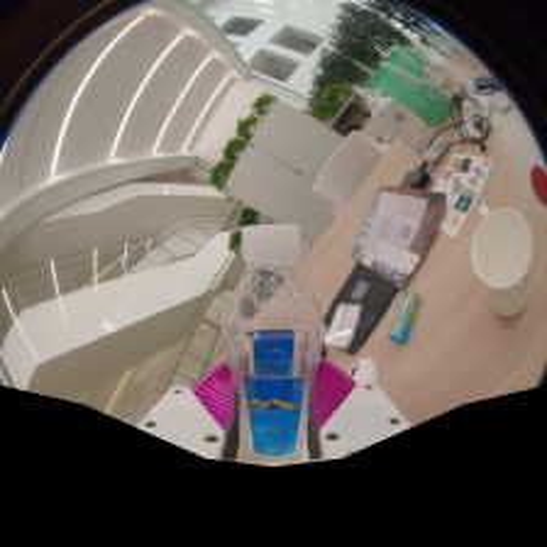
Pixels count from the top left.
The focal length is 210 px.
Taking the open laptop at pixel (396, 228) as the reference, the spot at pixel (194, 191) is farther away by 5.51 m.
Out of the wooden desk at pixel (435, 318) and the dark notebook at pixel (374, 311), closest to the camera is the wooden desk.
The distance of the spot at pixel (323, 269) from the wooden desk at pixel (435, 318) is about 0.51 m.
